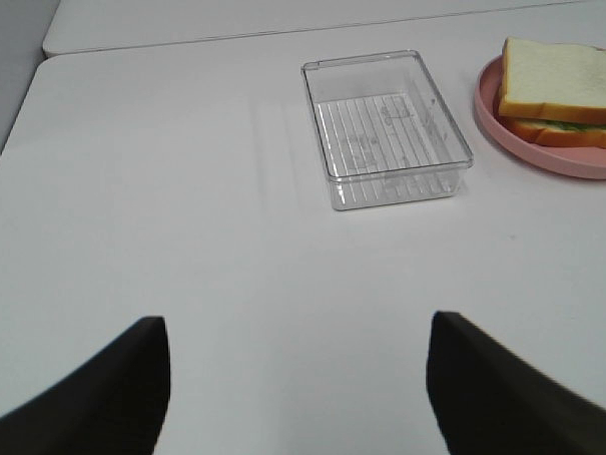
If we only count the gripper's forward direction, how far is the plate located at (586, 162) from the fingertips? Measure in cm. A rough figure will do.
35 cm
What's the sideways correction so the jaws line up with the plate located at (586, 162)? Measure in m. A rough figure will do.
right by 0.28 m
